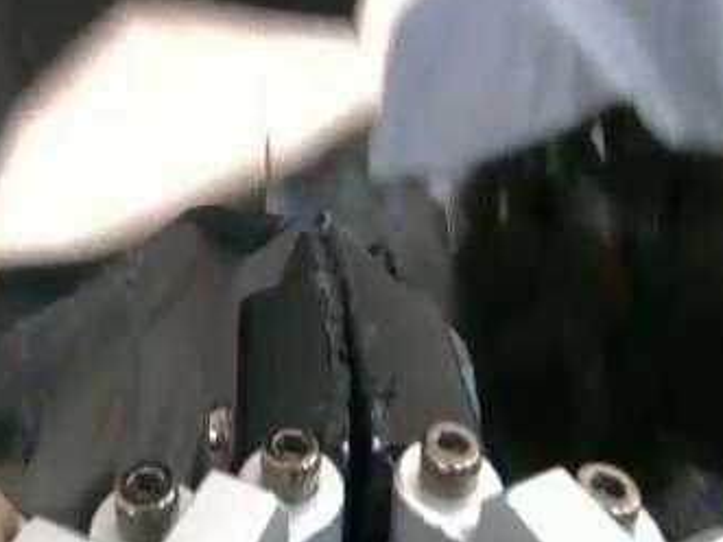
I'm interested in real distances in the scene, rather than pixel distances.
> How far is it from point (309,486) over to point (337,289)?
Around 0.040 m.
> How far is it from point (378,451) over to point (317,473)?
Around 0.010 m.
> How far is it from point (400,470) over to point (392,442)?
Around 0.005 m.
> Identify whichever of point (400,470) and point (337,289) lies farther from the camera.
Point (337,289).
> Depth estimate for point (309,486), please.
Around 0.087 m.
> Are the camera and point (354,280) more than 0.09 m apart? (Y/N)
Y.
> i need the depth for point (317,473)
Around 0.088 m.
